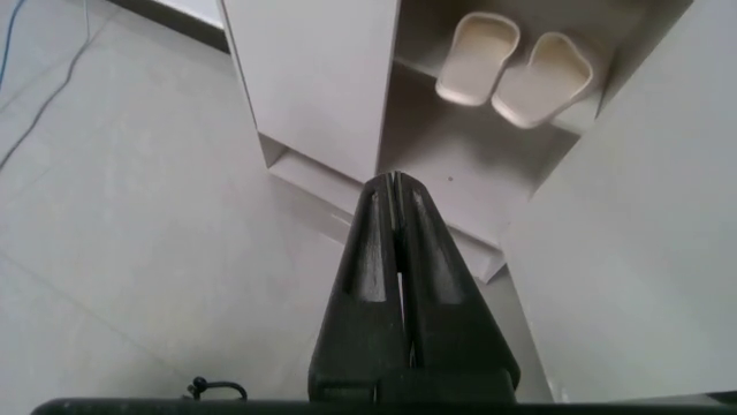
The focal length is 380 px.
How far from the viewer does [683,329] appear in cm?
32.8

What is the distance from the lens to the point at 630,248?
0.387m

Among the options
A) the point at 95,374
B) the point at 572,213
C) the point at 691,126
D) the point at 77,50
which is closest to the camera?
the point at 691,126

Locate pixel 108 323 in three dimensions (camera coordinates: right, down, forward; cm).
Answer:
(-51.7, 23.5, 75.4)

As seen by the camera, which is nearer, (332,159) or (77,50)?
(332,159)

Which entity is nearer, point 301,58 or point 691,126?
point 691,126

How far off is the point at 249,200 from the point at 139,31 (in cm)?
72.6

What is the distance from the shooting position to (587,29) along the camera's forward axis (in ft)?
1.986

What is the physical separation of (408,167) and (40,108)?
3.289ft

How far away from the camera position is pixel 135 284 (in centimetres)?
79.3

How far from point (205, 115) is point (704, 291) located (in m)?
1.044

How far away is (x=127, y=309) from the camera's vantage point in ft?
2.522

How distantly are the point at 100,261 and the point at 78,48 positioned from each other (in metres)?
0.724

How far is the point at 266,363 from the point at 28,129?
879mm

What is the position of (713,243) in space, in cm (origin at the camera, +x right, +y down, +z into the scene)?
(27.7, 3.0, 30.2)

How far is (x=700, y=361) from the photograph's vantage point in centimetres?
31.2

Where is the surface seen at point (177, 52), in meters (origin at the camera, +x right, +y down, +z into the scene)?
(-0.562, -0.456, 1.122)

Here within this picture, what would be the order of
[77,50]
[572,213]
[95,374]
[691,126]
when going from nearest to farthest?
[691,126] → [572,213] → [95,374] → [77,50]

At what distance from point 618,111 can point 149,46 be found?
1.236 m

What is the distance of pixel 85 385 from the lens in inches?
27.56

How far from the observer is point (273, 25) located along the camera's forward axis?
0.539m

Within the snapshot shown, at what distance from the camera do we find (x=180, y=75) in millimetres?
1077

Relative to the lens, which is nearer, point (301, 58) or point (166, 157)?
point (301, 58)
